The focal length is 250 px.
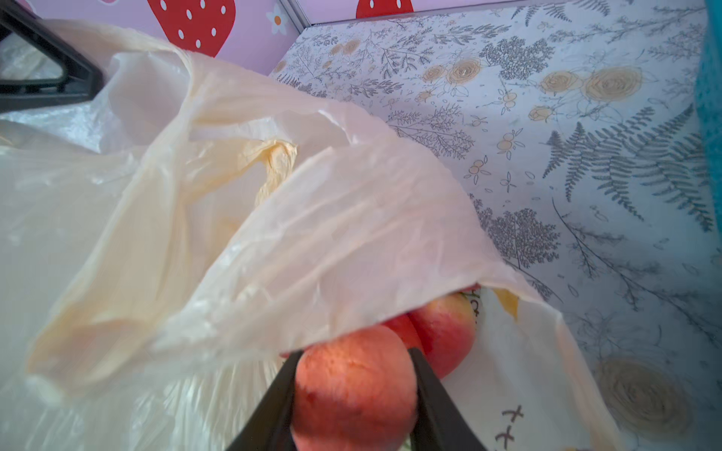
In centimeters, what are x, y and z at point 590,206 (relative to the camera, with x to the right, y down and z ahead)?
(18.5, -1.0, 20.0)

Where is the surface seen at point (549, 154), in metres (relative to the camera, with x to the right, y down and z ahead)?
(0.177, -0.056, 0.232)

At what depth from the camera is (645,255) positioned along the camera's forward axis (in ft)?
0.568

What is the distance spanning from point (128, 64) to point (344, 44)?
0.466 meters

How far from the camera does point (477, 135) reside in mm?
276

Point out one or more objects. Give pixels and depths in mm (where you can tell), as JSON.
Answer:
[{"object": "held fruit", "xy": [351, 394], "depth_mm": 67}, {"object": "plastic bag", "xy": [332, 234]}]

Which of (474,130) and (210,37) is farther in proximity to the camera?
(210,37)

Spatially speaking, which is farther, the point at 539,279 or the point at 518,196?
the point at 518,196

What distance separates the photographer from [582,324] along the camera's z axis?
0.173 metres

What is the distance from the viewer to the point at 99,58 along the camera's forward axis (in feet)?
0.437

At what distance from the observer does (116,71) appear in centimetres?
13.3

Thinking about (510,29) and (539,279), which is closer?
(539,279)

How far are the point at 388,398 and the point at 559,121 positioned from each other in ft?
0.937

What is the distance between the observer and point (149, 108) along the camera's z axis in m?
0.135

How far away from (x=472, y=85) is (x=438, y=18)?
0.171 metres

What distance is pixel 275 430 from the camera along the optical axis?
0.200ft

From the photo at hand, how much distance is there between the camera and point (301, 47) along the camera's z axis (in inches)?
23.75

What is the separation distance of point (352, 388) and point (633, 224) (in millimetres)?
236
